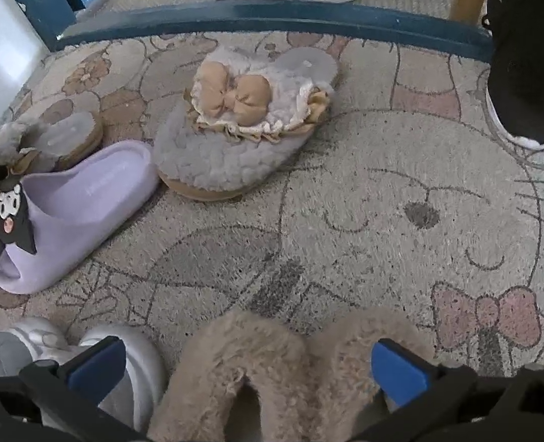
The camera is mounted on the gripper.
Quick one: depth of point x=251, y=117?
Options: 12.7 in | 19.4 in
12.7 in
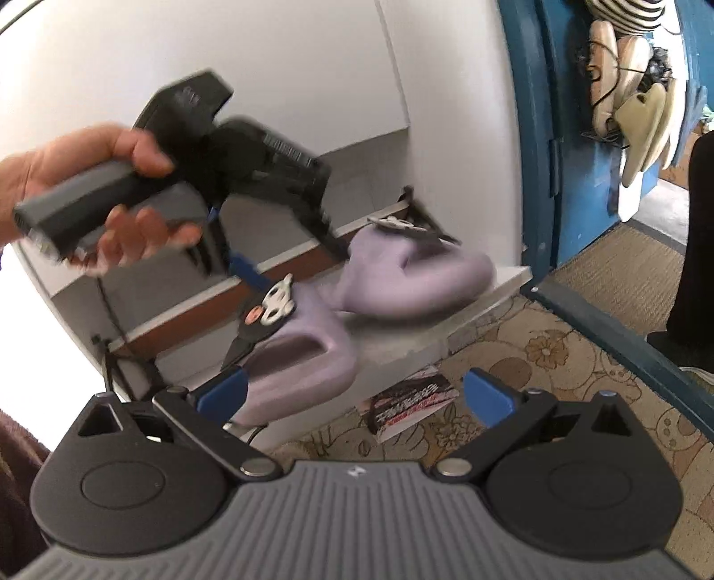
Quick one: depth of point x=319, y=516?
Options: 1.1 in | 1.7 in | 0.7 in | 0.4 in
1.7 in
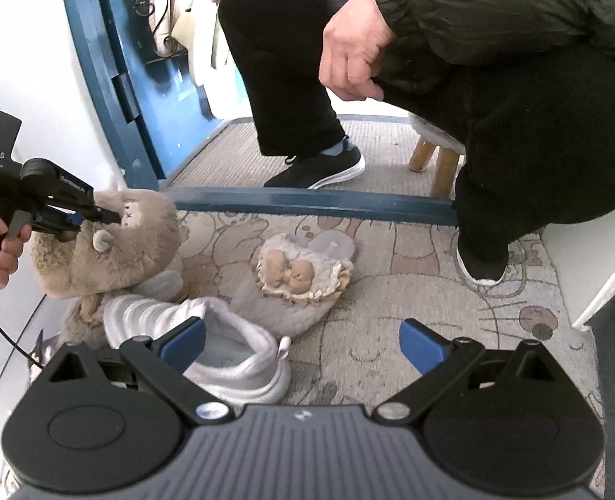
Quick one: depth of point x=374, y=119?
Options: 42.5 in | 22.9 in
42.5 in
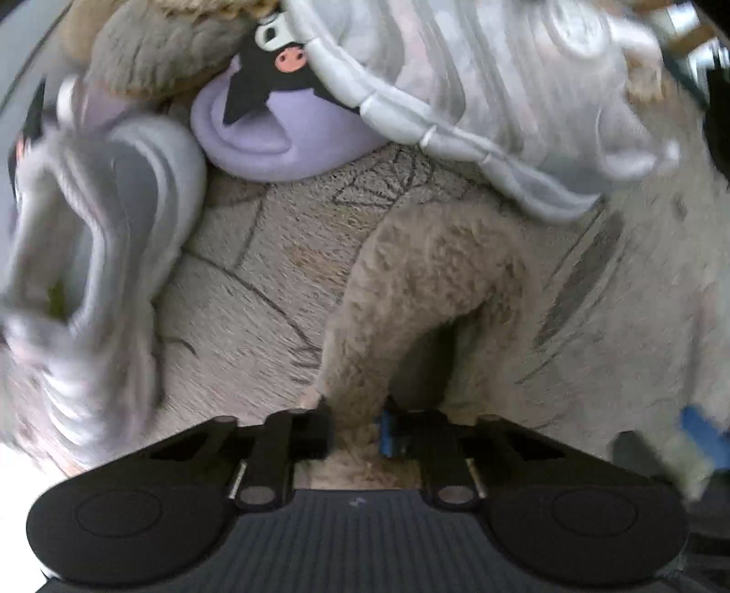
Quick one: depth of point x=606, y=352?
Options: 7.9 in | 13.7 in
7.9 in
